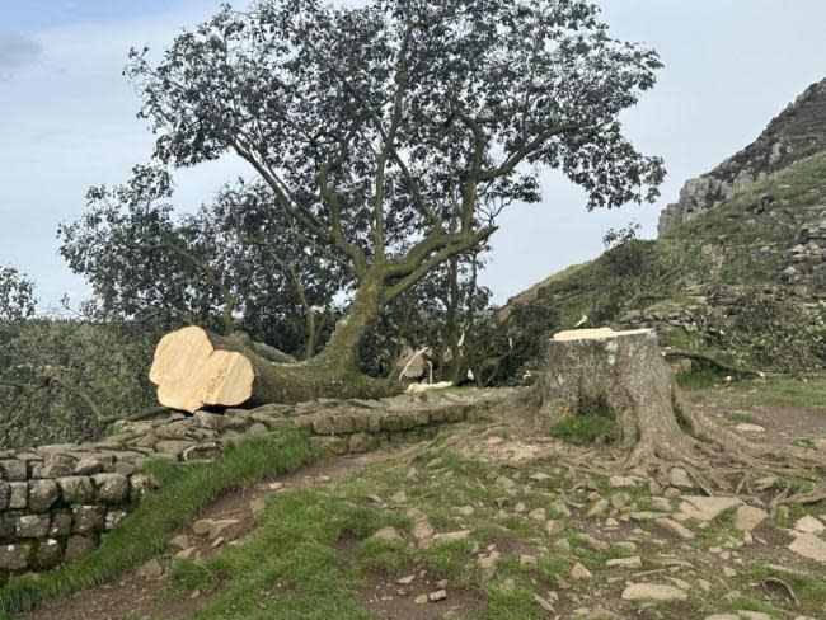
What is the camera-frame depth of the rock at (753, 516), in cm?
651.4
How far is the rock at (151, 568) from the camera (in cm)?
669.5
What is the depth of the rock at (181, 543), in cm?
697.3
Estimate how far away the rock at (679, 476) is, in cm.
743.0
